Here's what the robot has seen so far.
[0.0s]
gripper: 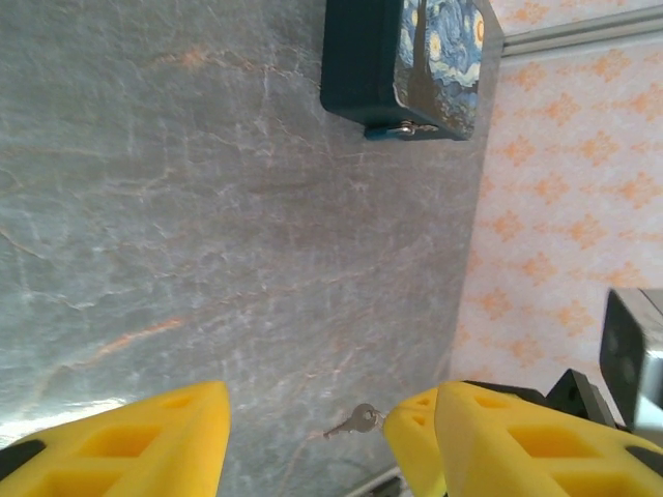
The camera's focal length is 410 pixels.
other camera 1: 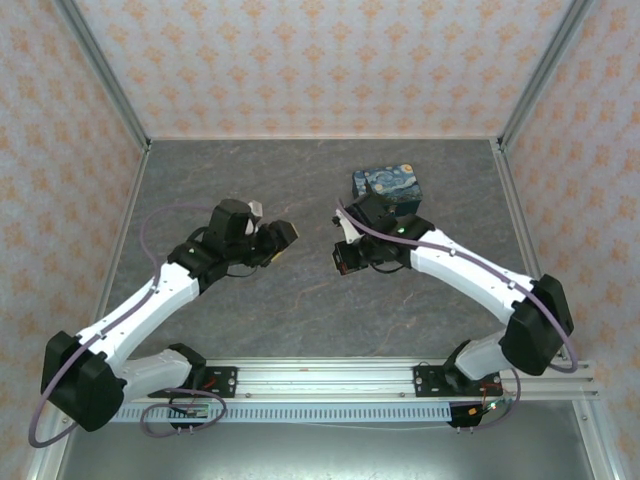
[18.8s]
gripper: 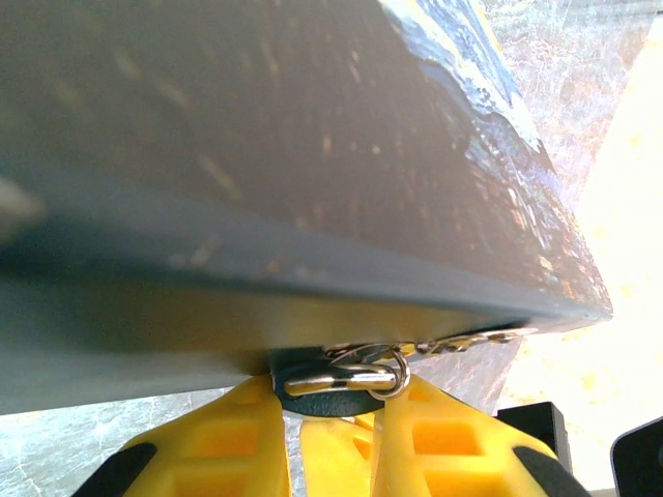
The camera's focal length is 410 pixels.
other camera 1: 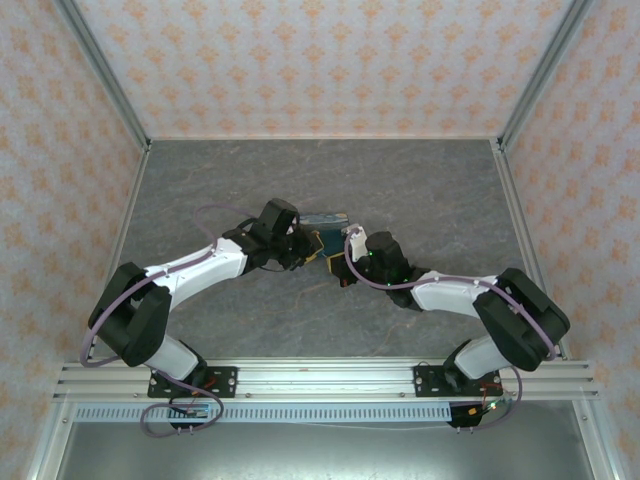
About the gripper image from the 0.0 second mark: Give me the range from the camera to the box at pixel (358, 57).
Maybe 32.0 cm.
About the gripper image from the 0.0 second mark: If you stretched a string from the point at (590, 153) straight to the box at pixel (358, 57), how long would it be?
It's about 54.9 cm.
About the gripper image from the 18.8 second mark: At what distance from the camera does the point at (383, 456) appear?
Somewhere near 6.3 cm.
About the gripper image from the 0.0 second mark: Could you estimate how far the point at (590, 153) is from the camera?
It's roughly 67.6 cm from the lens.
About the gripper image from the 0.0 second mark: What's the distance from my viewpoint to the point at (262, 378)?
I'd estimate 33.4 cm.
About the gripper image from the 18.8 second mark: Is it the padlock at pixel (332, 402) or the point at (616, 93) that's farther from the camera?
The point at (616, 93).
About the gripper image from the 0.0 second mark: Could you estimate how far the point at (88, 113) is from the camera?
Maybe 21.0 cm.
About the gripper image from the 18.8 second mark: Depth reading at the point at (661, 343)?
The camera is 54.0 cm from the point at (661, 343).
